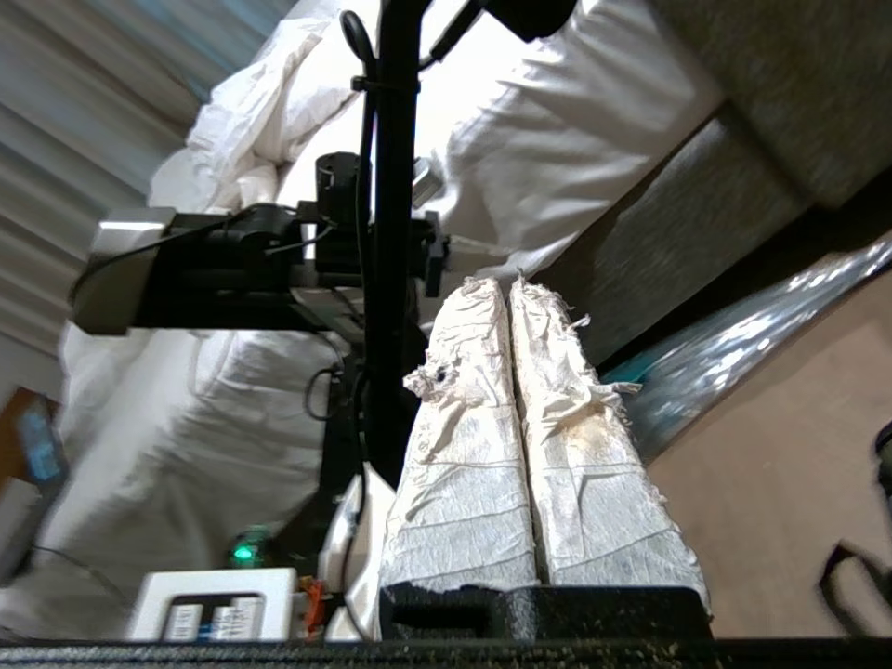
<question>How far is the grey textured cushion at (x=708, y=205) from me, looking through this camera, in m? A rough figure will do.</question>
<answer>0.82 m.</answer>
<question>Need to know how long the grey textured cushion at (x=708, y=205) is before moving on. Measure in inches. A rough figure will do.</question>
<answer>13 in.</answer>
